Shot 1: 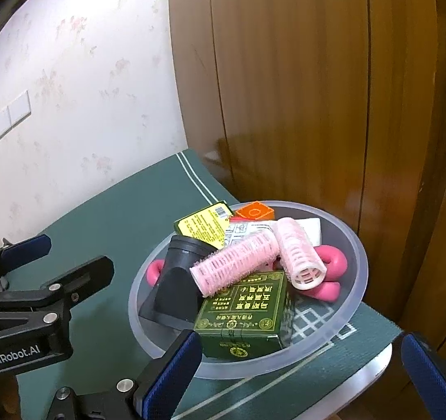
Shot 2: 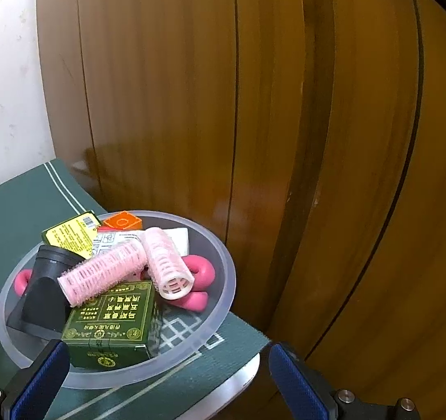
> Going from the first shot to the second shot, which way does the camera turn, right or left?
Right.
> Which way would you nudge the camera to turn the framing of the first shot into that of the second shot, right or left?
Right.
